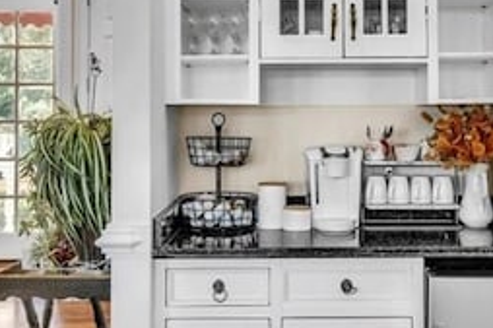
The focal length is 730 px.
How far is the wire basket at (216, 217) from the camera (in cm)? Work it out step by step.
Endpoints: (176, 215), (256, 216)
True span ≈ 30.5 cm
Span in pixels = √((256 − 176)² + (216 − 215)²) = 80 px
Distance from the camera = focal length × true span / span in pixels = 730 × 30.5 / 80 = 278.3 cm
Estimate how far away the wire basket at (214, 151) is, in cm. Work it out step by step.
Endpoints: (186, 149), (250, 151)
True span ≈ 25.4 cm
Span in pixels = √((250 − 186)² + (151 − 149)²) = 64 px
Distance from the camera = focal length × true span / span in pixels = 730 × 25.4 / 64 = 289.7 cm
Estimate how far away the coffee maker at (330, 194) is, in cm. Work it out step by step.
Endpoints: (333, 145), (333, 233)
True span ≈ 33.9 cm
Span in pixels = 233 − 145 = 88 px
Distance from the camera = focal length × true span / span in pixels = 730 × 33.9 / 88 = 281.2 cm
